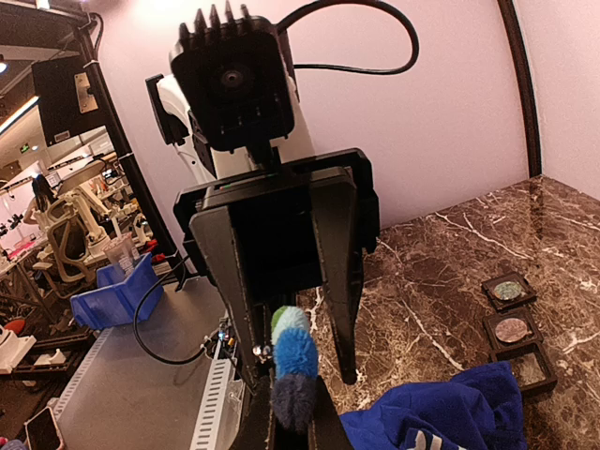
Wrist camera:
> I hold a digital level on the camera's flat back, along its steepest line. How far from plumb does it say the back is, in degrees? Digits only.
23
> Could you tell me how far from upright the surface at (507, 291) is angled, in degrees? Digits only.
86
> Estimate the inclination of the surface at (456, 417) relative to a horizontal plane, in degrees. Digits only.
37
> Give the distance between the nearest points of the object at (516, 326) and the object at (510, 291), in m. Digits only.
0.014
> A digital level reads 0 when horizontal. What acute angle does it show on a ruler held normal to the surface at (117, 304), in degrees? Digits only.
0
